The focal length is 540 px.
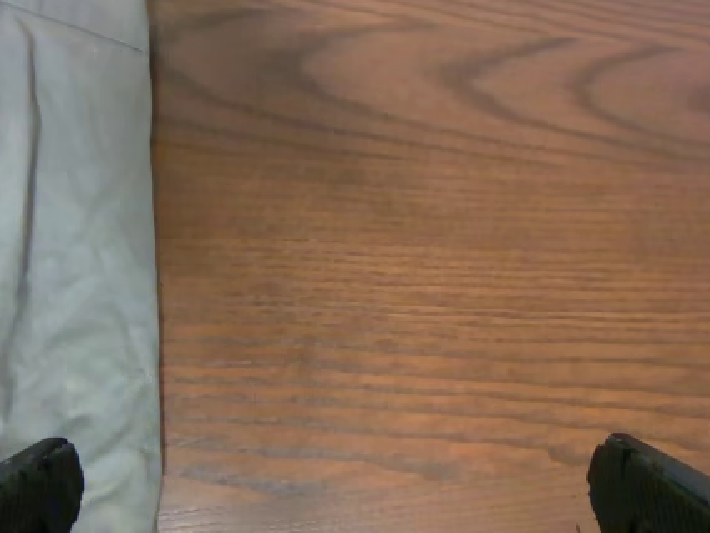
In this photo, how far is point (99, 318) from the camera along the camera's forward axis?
26.1 centimetres

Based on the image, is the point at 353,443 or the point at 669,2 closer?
the point at 353,443

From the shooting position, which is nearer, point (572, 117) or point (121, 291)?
point (121, 291)

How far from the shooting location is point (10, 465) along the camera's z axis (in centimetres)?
7.7

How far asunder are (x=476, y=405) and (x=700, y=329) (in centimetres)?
17.2

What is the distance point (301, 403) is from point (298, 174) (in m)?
0.133

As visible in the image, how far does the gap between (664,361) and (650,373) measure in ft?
0.044

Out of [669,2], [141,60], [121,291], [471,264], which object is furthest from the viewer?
[669,2]

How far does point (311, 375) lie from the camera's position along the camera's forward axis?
302 millimetres

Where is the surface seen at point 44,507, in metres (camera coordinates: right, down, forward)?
(-0.048, 0.037, 0.082)

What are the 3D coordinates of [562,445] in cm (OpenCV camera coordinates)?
(12.5, 10.8, 32.9)

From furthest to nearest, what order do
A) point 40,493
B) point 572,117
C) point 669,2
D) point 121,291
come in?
point 669,2 > point 572,117 > point 121,291 > point 40,493

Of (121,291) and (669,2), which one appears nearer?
(121,291)

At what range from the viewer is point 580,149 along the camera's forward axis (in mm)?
375

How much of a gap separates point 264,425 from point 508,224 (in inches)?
7.65

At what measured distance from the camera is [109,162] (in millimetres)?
277

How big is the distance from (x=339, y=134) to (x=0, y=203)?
18.6 cm

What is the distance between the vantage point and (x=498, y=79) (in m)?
0.370

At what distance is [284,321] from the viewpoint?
305 millimetres

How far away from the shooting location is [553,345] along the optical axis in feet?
1.120

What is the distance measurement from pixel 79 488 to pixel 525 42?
38.5 centimetres

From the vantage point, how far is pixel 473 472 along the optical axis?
313mm

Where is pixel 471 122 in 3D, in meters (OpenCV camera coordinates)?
(0.076, -0.094, 0.359)
